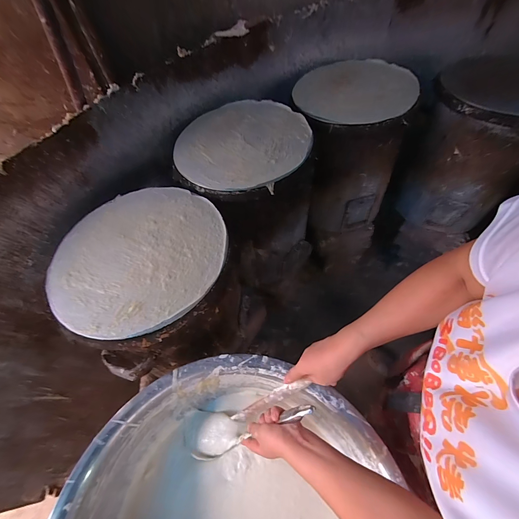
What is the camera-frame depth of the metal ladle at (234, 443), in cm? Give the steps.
Edges: (191, 421), (314, 410)
Physical size across the line of sight ≈ 23.1 cm
Size in the image = √((314 − 191)² + (421 − 410)²) = 123 px
Focal length ≈ 270 px
Depth = focal length × physical size ÷ size in the image = 270 × 23.1 ÷ 123 = 50.7 cm
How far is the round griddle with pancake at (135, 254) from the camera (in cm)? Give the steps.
Edges: (49, 265), (224, 265)
Physical size across the line of sight ≈ 37.2 cm
Size in the image = 224 − 49 = 175 px
Depth = focal length × physical size ÷ size in the image = 270 × 37.2 ÷ 175 = 57.4 cm
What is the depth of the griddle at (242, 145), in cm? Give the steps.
Edges: (173, 153), (312, 138)
Physical size across the line of sight ≈ 38.3 cm
Size in the image = √((312 − 173)² + (153 − 138)²) = 140 px
Depth = focal length × physical size ÷ size in the image = 270 × 38.3 ÷ 140 = 73.9 cm
